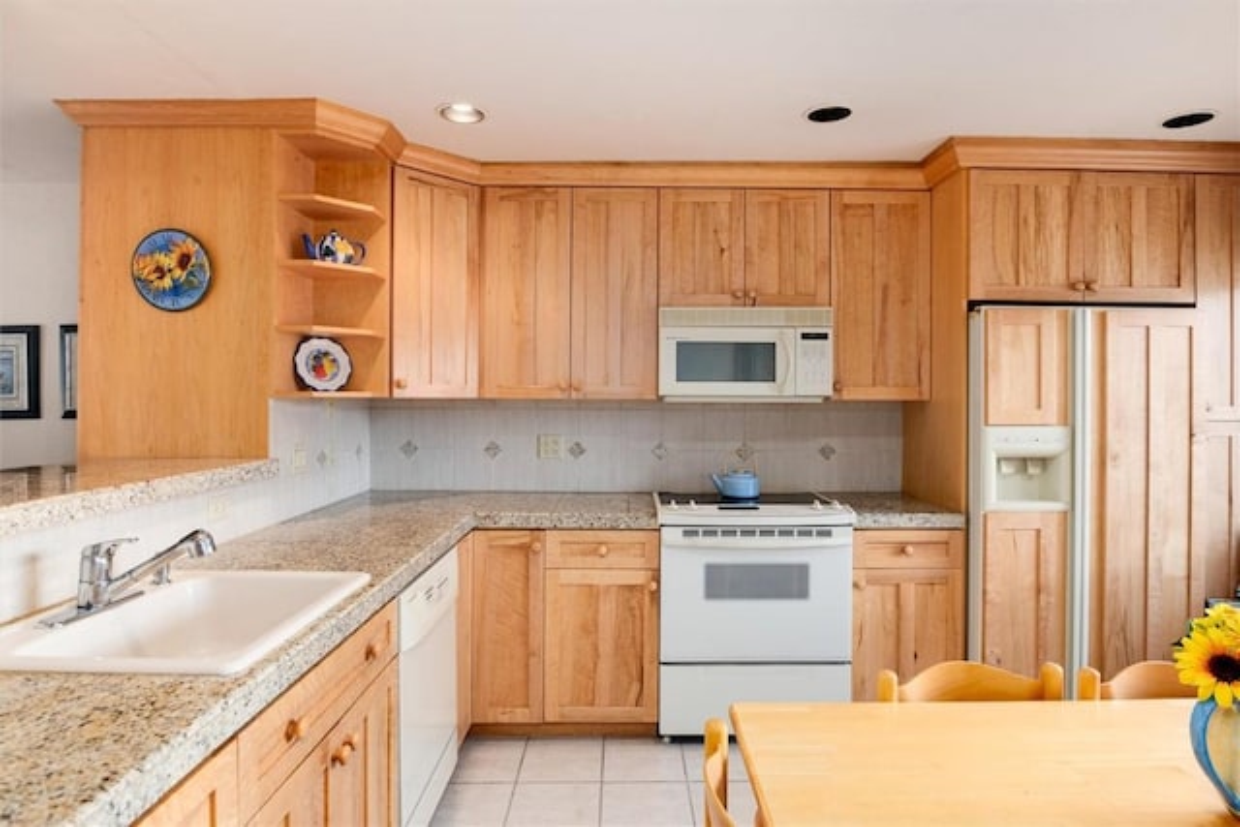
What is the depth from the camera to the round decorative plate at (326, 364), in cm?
248.4
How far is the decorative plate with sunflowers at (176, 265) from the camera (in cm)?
224.8
